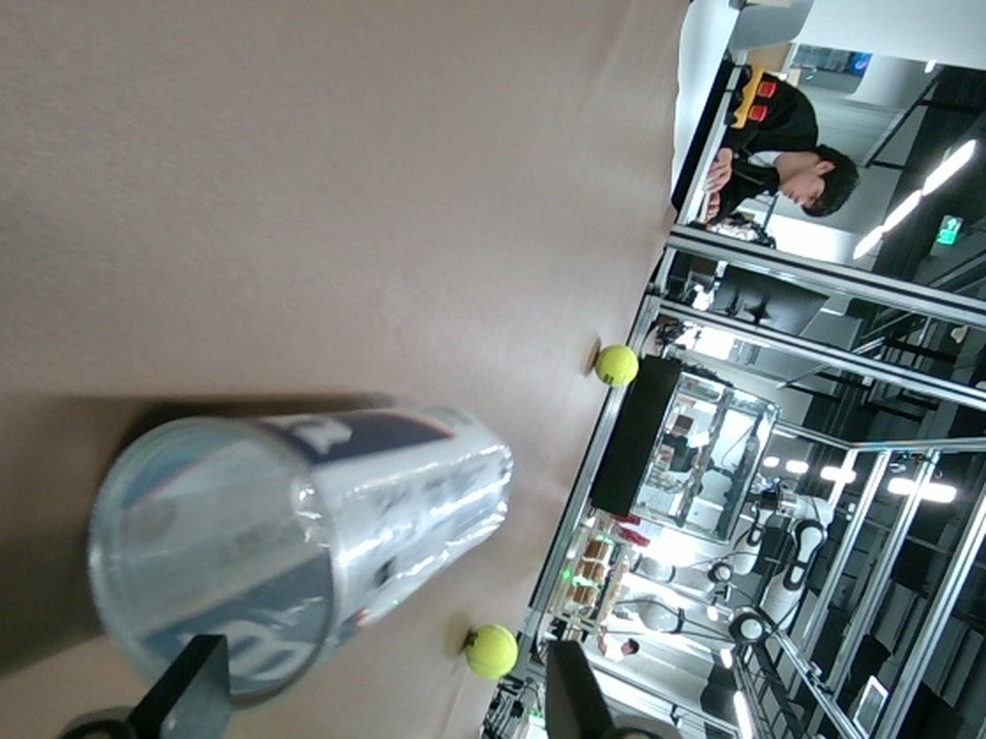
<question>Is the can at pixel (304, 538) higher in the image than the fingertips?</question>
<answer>Yes</answer>
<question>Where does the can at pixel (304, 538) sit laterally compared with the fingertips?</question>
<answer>Left by 24 mm</answer>
